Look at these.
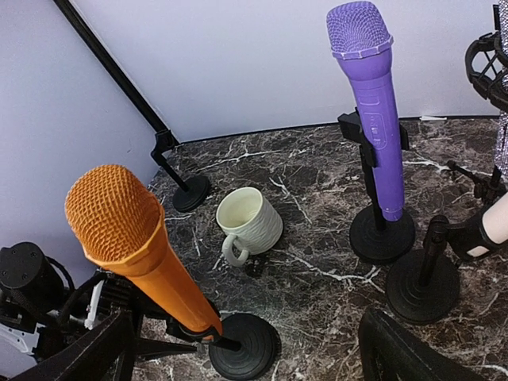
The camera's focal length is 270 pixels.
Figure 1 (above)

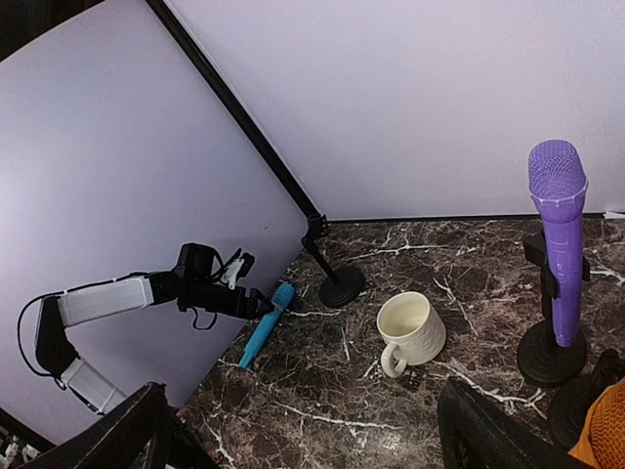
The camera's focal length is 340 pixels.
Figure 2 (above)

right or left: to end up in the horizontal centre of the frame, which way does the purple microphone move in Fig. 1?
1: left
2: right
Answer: 1
